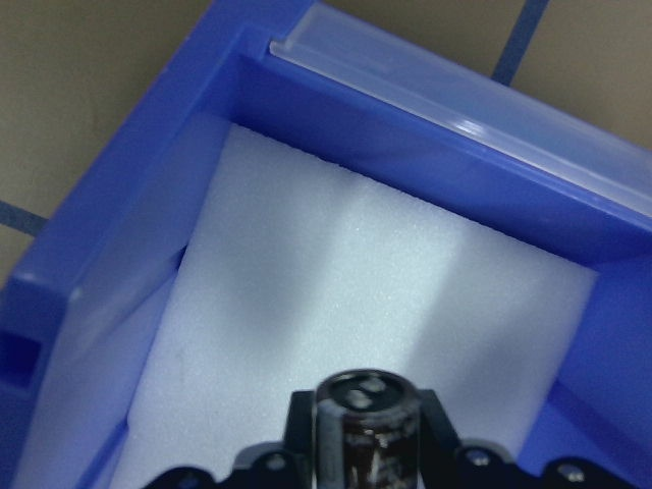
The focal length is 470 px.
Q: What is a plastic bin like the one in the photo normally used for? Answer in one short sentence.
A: It is used for storing and sorting small items or parts.
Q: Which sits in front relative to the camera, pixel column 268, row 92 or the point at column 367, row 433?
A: The point at column 367, row 433.
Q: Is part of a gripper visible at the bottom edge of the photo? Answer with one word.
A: Yes
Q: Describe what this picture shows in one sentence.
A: A dark robot gripper is seen from above a blue plastic bin lined with a white foam-like sheet, with a tan surface marked by dark lines around it.
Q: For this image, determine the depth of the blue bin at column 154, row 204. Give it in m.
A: 0.142 m.
